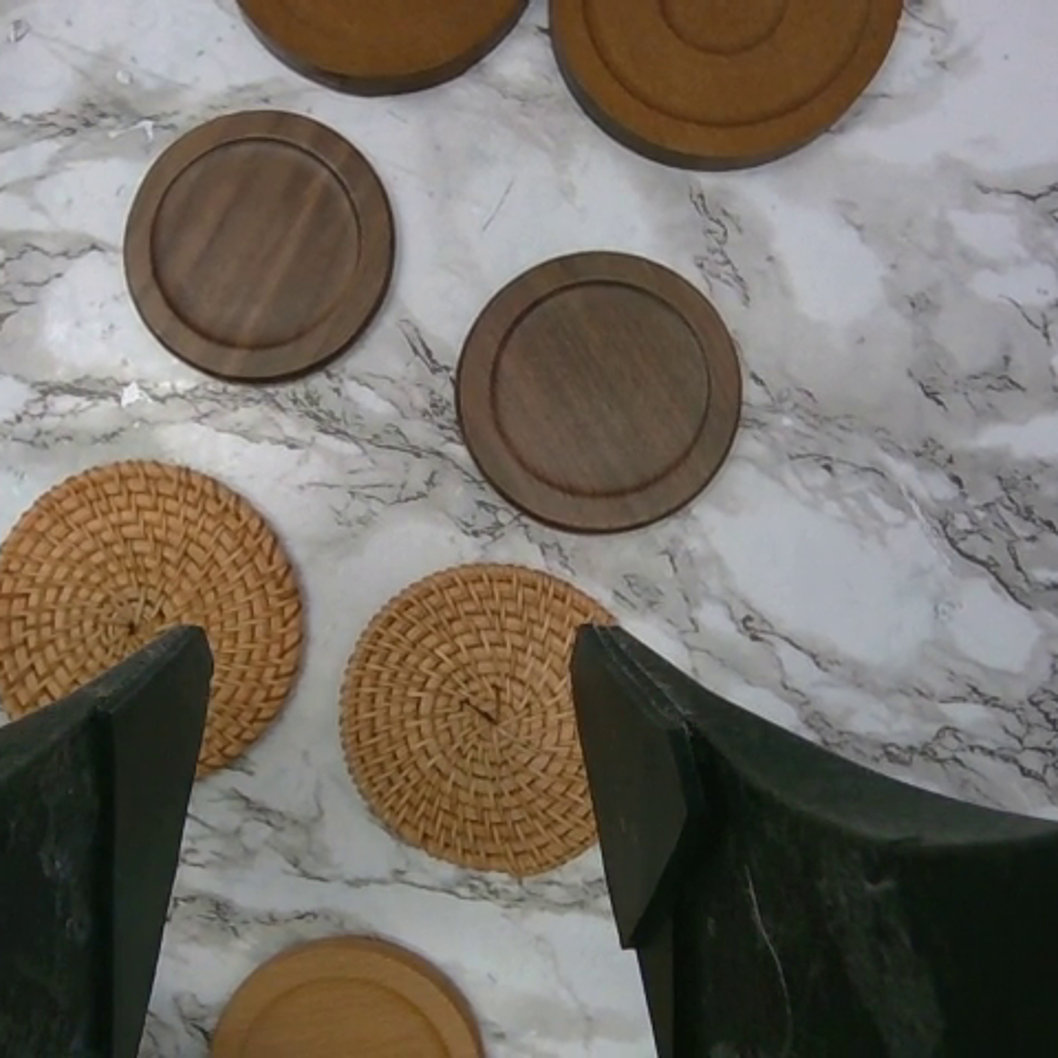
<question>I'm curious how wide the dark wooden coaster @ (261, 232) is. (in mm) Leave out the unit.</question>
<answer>88</answer>
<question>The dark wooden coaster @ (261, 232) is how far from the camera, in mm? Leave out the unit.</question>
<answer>282</answer>
